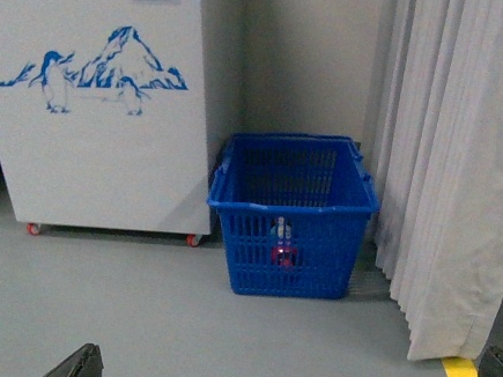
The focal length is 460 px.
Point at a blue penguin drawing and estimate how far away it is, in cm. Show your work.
Pixel: (52, 79)
Opposite edges: (48, 110), (52, 51)
Apparent size = sqrt((52 - 48)^2 + (110 - 51)^2) = 59 px
Physical size ≈ 12.3 cm
Depth = focal length * physical size / apparent size = 460 * 12.3 / 59 = 95.9 cm
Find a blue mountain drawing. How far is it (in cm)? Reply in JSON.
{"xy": [126, 68], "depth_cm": 93.4}
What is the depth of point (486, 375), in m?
0.098
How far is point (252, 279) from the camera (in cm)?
100.5
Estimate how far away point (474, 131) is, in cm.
62.9
